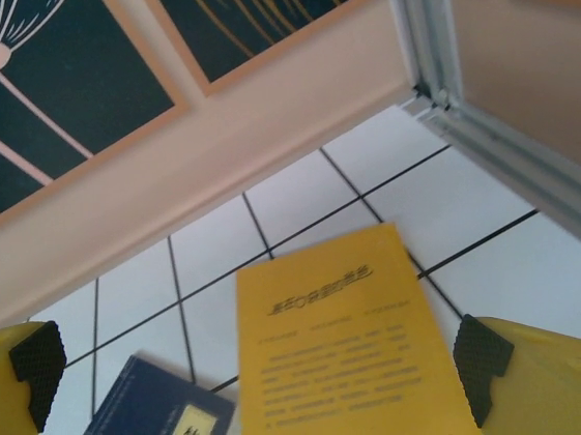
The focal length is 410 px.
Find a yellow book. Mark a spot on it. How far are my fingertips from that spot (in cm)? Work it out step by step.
Where the fingertips would meet: pixel (258, 341), depth ≈ 9.3 cm
Yellow book: pixel (345, 354), depth ≈ 27.6 cm
Ahead = object depth - fingertip depth = 27.6 - 9.3 = 18.3 cm
Right of the fingertips ≈ 6.3 cm
Down from the fingertips ≈ 7.7 cm
Straight-line distance = √(ahead² + right² + down²) = √(18.3² + 6.3² + 7.7²) = 20.8 cm
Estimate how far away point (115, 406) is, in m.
0.337
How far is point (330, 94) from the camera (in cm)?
47.2
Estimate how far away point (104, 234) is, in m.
0.495
